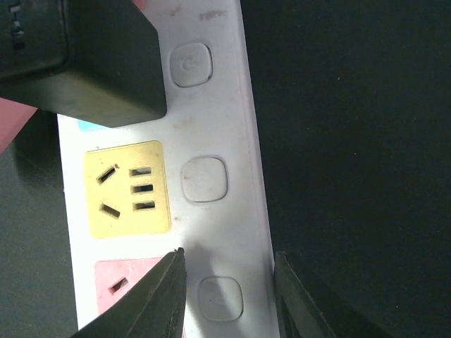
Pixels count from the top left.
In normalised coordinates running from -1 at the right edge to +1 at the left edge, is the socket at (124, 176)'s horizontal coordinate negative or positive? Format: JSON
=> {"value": "positive"}
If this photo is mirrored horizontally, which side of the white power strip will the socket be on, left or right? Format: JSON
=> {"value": "right"}
